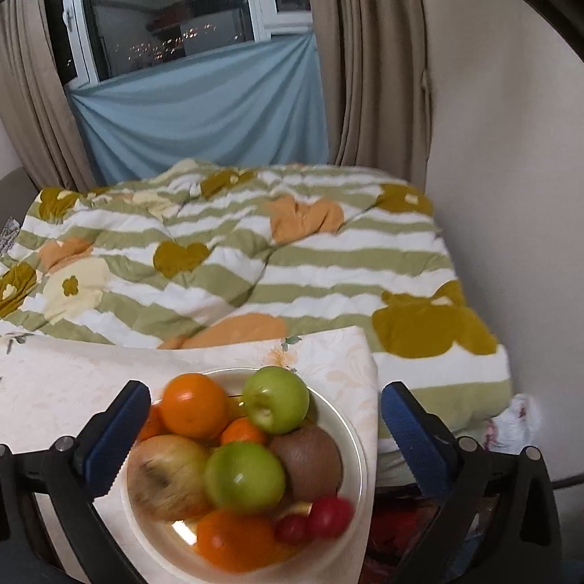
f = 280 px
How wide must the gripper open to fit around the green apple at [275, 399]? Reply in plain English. Side to side, the width of the green apple at [275, 399] is about 5.2 cm.
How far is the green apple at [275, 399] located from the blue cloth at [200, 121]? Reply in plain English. The vector from the green apple at [275, 399] to the blue cloth at [200, 121] has a length of 139.1 cm.
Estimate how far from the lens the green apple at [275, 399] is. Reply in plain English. The depth at the green apple at [275, 399] is 18.6 cm.
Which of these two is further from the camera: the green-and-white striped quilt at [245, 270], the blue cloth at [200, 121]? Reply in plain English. For the green-and-white striped quilt at [245, 270] versus the blue cloth at [200, 121], the deeper object is the blue cloth.
